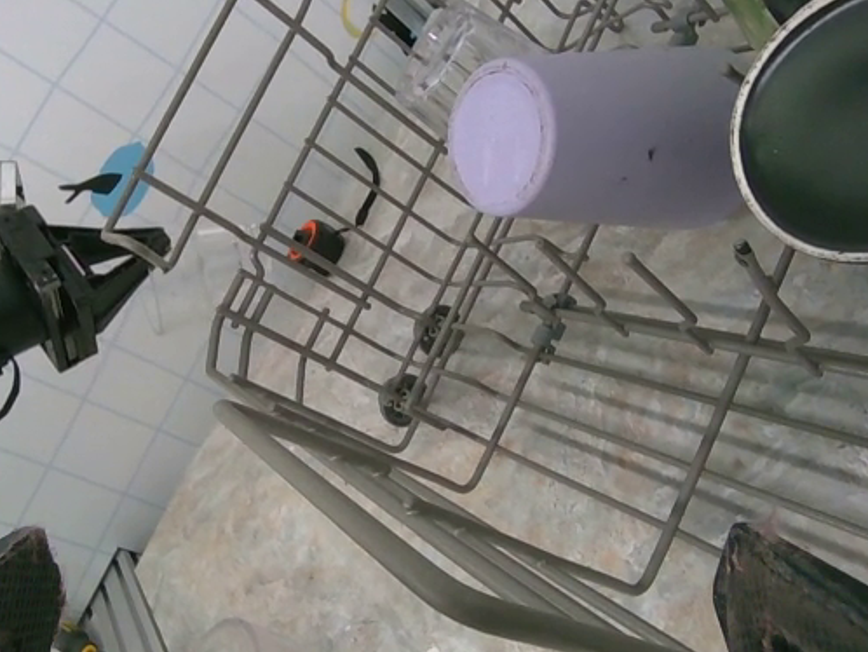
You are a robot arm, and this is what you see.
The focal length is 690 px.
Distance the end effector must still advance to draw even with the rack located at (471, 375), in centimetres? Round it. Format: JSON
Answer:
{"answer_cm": 31}
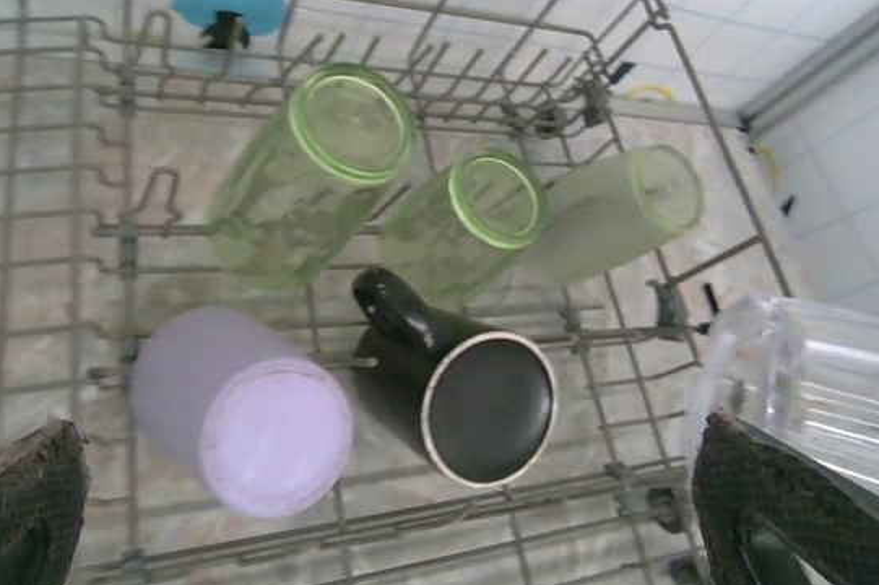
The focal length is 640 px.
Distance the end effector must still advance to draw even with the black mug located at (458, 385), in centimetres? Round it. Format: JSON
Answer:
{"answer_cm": 17}
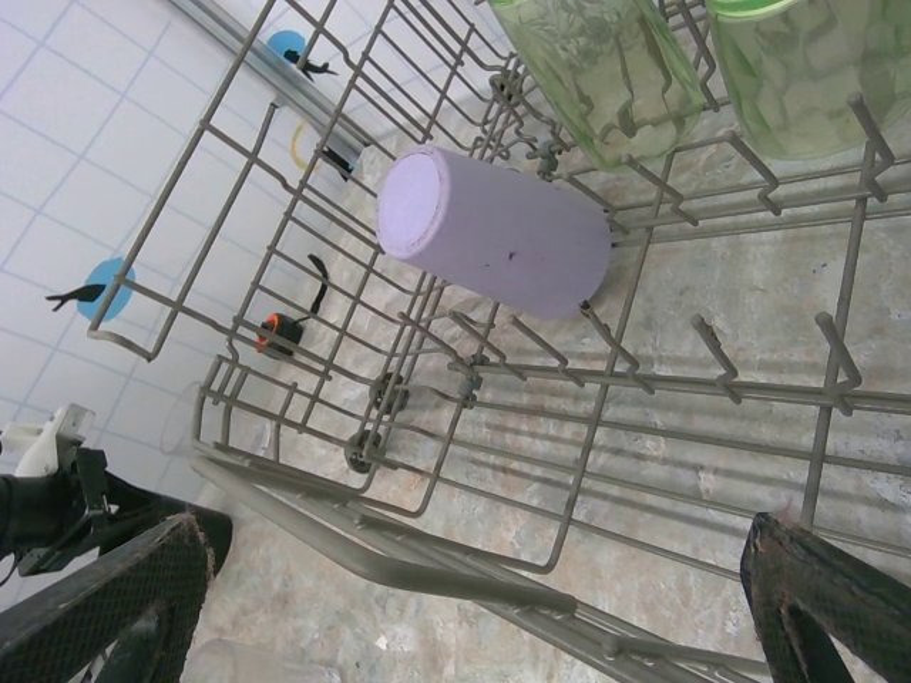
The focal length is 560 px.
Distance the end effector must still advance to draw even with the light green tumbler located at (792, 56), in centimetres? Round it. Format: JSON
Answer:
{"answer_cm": 19}
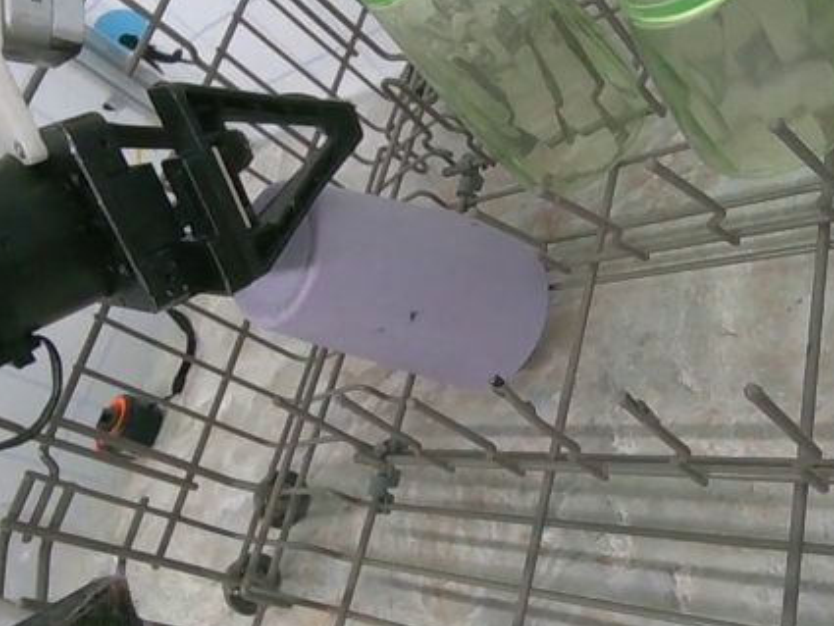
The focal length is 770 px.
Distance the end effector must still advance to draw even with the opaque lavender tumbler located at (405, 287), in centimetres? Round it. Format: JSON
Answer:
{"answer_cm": 22}
